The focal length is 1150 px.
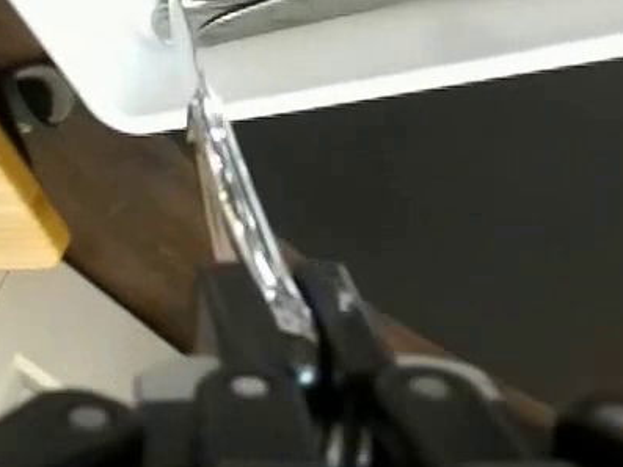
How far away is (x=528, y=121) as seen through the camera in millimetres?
479

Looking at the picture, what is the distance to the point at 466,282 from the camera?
568mm

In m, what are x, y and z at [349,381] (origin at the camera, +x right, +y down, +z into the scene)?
(0.004, 0.018, 0.141)

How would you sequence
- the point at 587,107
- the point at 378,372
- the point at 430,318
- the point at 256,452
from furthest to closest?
the point at 430,318 → the point at 587,107 → the point at 378,372 → the point at 256,452

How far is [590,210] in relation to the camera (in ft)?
1.67

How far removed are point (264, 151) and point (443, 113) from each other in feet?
0.29

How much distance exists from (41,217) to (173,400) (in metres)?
0.51

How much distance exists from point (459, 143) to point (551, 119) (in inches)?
1.54

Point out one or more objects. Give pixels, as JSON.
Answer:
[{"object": "metal knife", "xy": [236, 184]}]

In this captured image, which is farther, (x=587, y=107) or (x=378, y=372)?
(x=587, y=107)

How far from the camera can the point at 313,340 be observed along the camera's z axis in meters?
0.15

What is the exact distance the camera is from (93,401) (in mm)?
120

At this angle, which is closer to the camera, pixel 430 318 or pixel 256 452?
pixel 256 452

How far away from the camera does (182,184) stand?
183.7cm

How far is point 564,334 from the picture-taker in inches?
22.79

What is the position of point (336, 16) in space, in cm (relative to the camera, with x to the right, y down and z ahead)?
(0.8, -8.1, 44.2)

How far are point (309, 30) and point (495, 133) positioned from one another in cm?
9.3

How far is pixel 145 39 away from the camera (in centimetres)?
47.8
